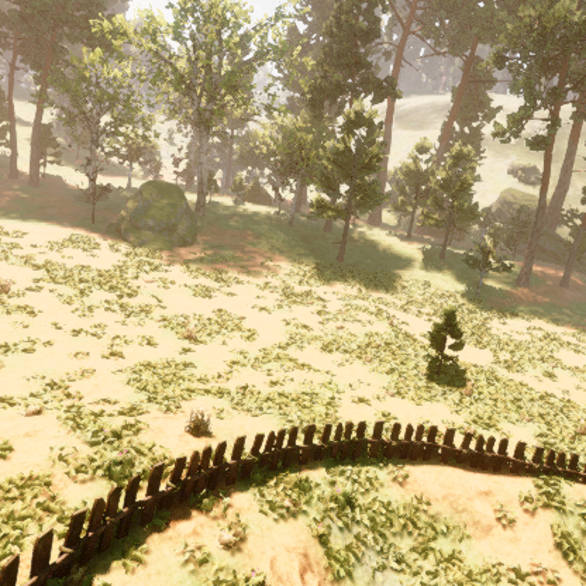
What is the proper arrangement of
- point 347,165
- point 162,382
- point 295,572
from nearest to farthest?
point 295,572 < point 162,382 < point 347,165

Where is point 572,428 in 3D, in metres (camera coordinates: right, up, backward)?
(12.21, -5.90, -18.85)

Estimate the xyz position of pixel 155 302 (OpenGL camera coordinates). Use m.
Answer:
(-7.39, -0.35, -26.49)

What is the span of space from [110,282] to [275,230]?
1959cm

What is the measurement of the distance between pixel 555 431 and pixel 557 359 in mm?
9506

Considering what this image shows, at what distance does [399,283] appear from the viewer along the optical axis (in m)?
37.4

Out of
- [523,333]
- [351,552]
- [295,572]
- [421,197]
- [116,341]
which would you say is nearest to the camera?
[295,572]

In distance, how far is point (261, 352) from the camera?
875 inches

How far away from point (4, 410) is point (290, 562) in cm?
924

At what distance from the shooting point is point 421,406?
62.0 ft

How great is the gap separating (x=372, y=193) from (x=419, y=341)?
49.3 ft

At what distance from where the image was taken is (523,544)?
1352 centimetres

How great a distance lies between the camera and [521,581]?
41.6 ft

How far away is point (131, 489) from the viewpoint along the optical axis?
393 inches

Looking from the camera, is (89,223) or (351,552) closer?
(351,552)

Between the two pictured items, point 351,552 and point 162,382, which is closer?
point 351,552

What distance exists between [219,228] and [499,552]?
35114 millimetres

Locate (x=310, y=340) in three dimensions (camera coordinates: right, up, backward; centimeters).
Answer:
(108, -241, -2452)

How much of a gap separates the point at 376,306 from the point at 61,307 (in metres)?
18.8

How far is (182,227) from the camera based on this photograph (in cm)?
3999

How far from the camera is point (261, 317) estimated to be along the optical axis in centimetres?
2699

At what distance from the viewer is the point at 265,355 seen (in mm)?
21747

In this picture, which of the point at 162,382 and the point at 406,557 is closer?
the point at 406,557
